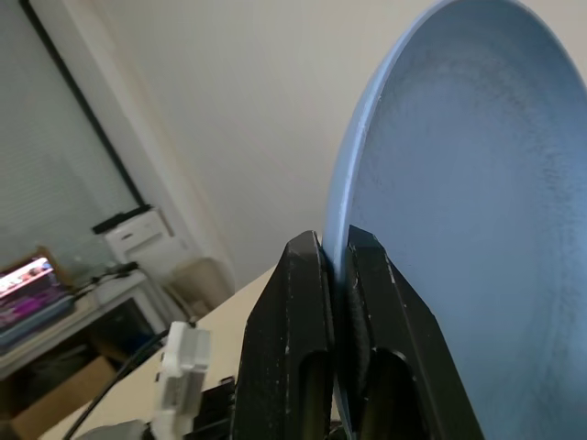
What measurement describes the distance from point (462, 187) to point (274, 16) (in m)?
0.798

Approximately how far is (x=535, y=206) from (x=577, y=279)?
1.65 inches

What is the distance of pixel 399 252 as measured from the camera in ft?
0.390

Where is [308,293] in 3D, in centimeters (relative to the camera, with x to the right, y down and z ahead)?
(0.4, 1.4, 6.7)

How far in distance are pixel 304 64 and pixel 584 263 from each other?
74.2cm

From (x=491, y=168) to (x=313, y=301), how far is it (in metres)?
0.129

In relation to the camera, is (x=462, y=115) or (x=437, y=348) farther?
(x=462, y=115)

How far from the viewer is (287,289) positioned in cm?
6.8

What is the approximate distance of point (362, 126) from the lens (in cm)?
8.2

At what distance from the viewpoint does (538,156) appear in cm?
17.5

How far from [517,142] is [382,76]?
115mm

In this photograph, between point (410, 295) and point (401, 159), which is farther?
point (401, 159)

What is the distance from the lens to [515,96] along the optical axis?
6.29 inches

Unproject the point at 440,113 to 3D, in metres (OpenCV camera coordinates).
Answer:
(0.057, -0.040, 0.134)

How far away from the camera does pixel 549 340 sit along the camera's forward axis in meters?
0.166

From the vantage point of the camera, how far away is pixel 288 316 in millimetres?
64

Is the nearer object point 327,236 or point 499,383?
point 327,236

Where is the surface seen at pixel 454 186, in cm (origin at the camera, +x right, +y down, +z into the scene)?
(6.4, -1.3, 14.0)

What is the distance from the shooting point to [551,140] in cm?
17.6

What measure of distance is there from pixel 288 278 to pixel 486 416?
12.2 cm

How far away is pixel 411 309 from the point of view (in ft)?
0.214
